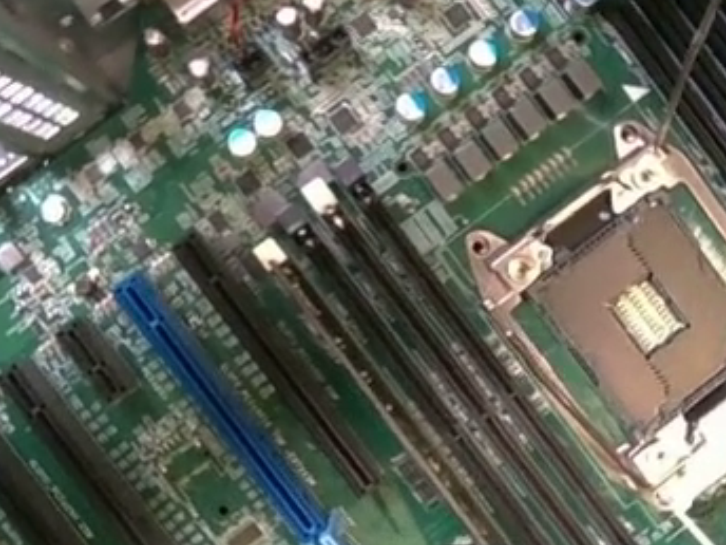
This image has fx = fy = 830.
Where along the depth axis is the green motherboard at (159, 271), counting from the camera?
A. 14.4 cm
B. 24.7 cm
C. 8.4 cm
B. 24.7 cm
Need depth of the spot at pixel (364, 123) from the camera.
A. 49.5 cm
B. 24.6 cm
B. 24.6 cm
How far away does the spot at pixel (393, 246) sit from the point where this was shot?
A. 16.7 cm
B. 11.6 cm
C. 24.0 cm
C. 24.0 cm
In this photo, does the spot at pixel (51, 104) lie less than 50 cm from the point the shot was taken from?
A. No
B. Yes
B. Yes
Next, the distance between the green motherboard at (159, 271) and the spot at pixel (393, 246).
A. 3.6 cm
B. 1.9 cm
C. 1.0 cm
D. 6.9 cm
D. 6.9 cm
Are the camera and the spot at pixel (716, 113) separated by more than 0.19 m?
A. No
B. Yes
B. Yes
